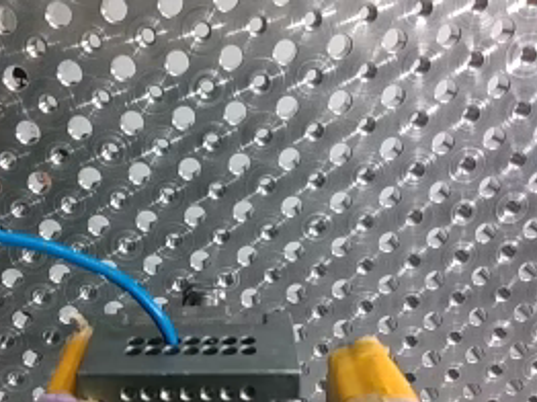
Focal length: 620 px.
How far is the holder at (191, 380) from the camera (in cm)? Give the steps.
Real span ≈ 4.5 cm
Edges: (78, 376), (297, 368)
Span in pixels = √((297 - 78)² + (376 - 368)²) = 219 px
Depth = focal length × real span / span in pixels = 620 × 4.5 / 219 = 12.7 cm
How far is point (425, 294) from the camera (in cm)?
27.0
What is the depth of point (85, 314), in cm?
27.1
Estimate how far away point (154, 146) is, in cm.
24.1
